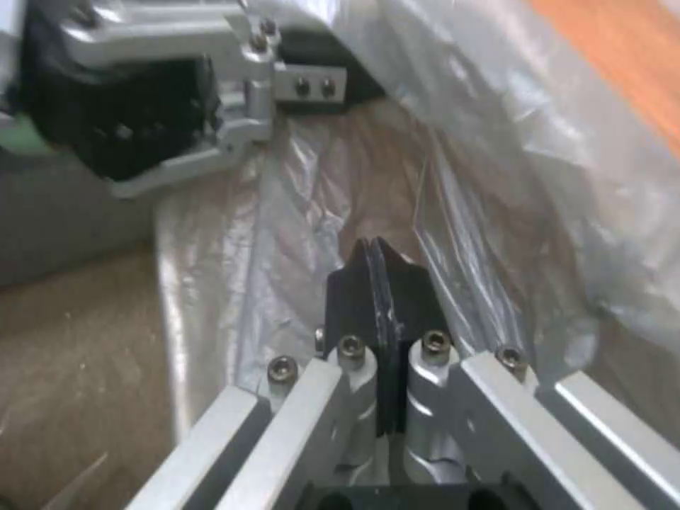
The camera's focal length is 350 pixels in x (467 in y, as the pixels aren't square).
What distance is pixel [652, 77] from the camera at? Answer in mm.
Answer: approx. 339mm
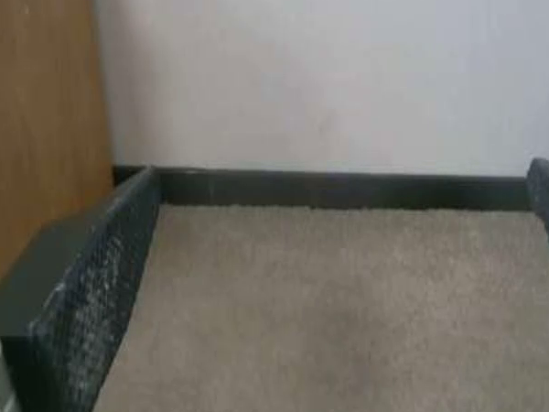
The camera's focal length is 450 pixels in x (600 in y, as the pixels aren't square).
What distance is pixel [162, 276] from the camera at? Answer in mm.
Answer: approx. 668mm
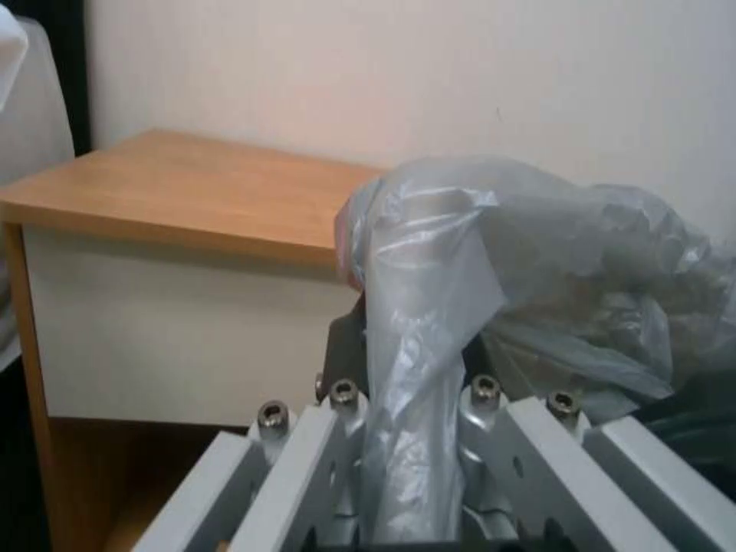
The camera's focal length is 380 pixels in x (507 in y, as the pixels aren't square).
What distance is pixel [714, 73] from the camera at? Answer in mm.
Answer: approx. 709mm
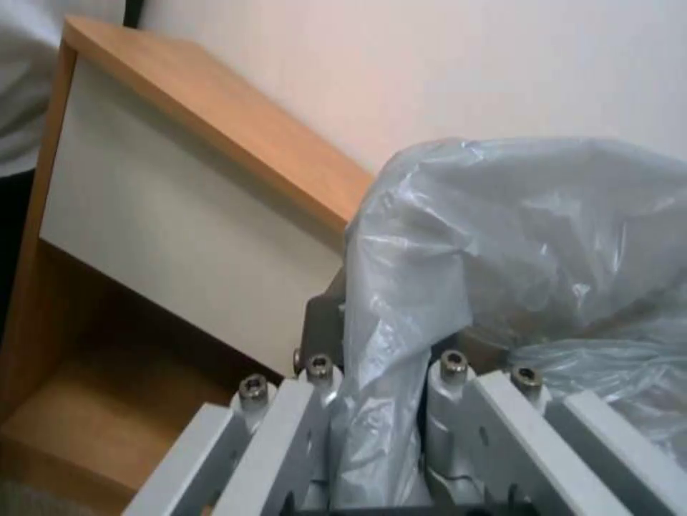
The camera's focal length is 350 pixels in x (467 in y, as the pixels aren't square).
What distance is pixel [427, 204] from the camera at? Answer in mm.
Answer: approx. 122mm
